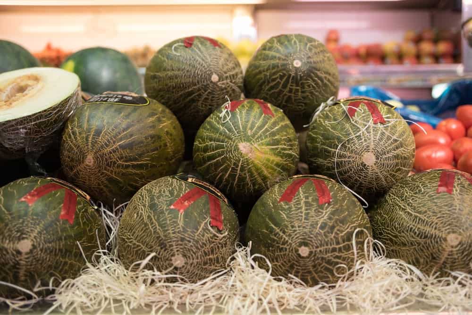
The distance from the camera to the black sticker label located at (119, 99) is 87 centimeters.
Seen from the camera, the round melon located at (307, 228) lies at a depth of 74 centimeters.
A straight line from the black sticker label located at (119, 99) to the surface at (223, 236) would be 27 centimeters long.
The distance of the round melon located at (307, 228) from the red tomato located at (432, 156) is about 44 centimeters.
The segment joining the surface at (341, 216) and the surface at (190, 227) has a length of 19 centimeters.
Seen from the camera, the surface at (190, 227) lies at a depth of 74 centimeters.
